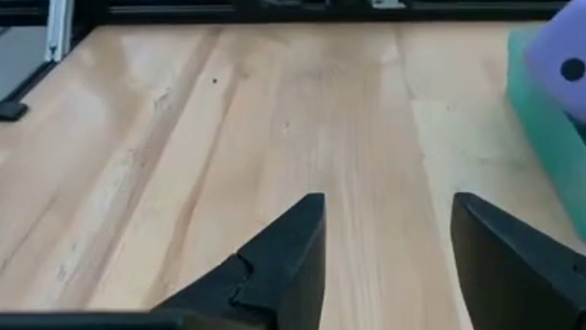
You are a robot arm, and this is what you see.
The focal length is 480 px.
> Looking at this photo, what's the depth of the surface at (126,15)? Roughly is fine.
69 centimeters.
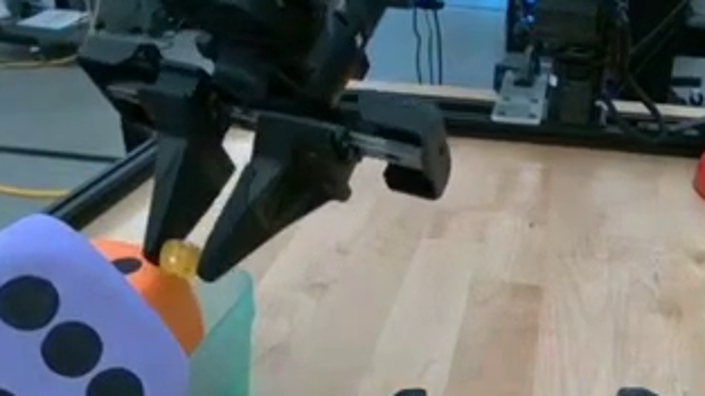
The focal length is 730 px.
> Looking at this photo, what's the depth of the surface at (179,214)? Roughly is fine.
34 centimeters.
